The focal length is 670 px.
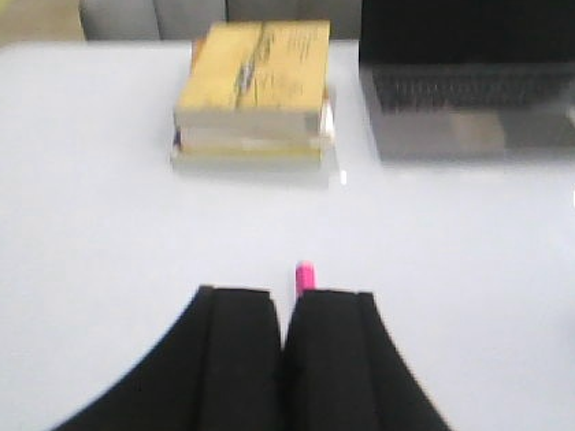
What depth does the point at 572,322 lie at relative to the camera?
0.530 metres

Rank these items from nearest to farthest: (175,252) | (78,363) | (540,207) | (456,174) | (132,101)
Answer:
(78,363) < (175,252) < (540,207) < (456,174) < (132,101)

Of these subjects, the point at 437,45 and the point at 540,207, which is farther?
the point at 437,45

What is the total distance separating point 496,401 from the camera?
474mm

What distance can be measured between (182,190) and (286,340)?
56.2 centimetres

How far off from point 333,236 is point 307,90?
162 millimetres

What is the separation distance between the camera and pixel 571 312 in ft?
1.762

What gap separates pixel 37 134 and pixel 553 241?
1.778 ft

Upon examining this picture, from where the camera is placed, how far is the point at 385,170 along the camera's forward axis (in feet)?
2.255

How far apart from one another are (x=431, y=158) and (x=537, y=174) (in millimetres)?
105

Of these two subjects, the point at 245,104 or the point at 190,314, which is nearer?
the point at 190,314

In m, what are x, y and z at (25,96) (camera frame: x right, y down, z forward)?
(-0.317, -0.144, 0.808)

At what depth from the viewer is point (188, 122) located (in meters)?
0.665

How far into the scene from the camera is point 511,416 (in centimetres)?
46.5

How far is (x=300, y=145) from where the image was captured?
0.677 meters

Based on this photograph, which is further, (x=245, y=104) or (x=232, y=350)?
(x=245, y=104)

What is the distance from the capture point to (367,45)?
84.2 cm

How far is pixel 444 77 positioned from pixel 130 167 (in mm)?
402

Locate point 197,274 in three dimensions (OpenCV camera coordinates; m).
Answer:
(-0.076, 0.050, 0.568)

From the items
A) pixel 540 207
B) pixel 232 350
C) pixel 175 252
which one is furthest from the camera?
pixel 540 207

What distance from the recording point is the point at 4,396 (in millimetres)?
478

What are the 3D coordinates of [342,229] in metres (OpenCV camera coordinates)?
(0.051, 0.012, 0.615)

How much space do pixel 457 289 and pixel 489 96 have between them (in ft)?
1.065
